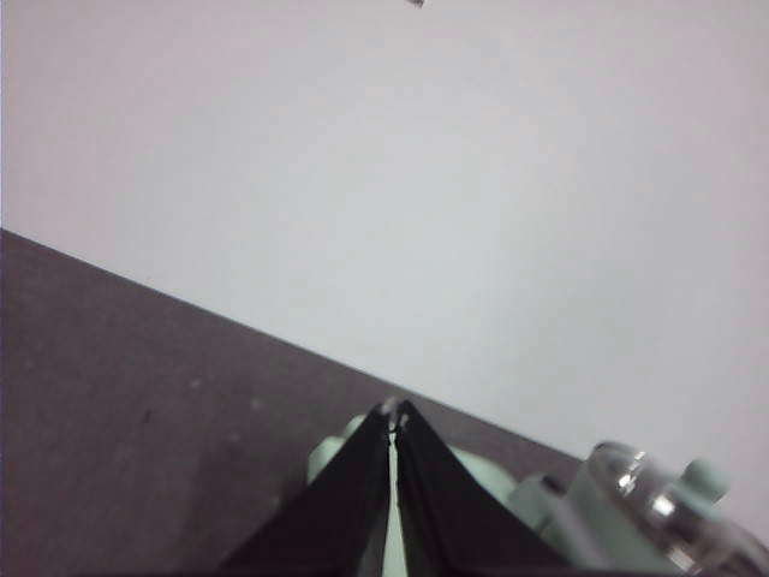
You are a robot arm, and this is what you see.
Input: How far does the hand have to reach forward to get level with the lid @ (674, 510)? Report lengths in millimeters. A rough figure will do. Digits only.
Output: 235
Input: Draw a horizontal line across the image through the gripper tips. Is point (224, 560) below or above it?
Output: below
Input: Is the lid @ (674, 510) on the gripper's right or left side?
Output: right
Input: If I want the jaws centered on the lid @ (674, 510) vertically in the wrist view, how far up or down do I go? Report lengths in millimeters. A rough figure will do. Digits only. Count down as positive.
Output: 241
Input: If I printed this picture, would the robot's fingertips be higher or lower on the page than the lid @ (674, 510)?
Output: higher
